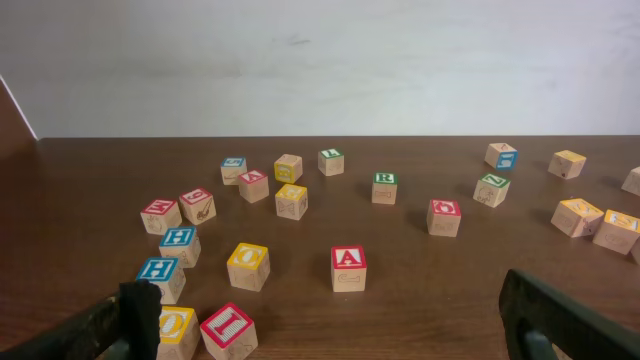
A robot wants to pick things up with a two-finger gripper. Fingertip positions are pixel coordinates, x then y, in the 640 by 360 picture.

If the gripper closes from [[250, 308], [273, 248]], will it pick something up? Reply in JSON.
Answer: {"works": true}

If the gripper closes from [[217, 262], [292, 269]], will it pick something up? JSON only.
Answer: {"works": true}

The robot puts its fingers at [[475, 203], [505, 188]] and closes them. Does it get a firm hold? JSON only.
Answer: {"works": true}

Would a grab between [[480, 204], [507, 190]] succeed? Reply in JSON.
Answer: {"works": true}

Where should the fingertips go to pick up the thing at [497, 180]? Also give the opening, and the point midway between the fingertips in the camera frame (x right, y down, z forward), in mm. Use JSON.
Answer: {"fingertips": [[467, 189], [513, 201]], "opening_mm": 58, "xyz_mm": [227, 19, 434]}

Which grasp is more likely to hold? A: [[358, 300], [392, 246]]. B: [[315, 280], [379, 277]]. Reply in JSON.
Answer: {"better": "B", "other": "slips"}

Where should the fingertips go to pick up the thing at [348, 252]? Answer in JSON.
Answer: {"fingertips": [[321, 275], [373, 274]]}

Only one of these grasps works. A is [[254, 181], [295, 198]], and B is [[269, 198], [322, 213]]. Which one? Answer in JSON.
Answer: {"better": "B", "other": "finger_hits_object"}

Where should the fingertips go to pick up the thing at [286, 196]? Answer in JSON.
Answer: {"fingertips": [[274, 204], [311, 212]]}

